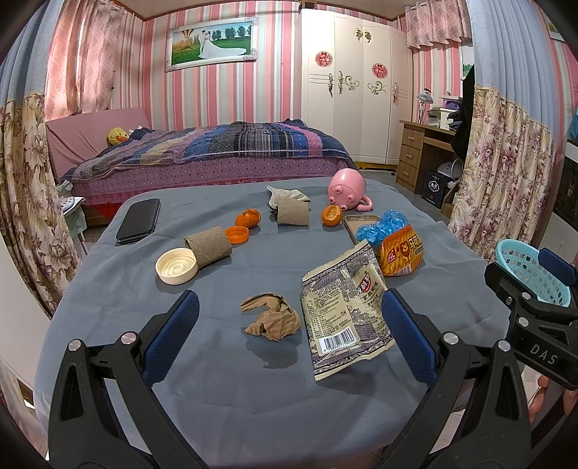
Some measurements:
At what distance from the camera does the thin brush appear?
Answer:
I can't spot any thin brush.
Locate the grey-blue cloth-covered counter and estimate the distance from the camera (m).
Answer:
217,379, 0.158 meters
Where in the image do you see the crumpled brown paper wad, and how far from the camera (in m)?
Answer:
272,318, 0.183 meters
Find the depth of the grey printed snack wrapper.
Answer:
That's 0.193 meters.
Measure the straight-line distance from the surface at 372,325 to the surface at 225,331.
Answer:
Looks like 0.143 meters.
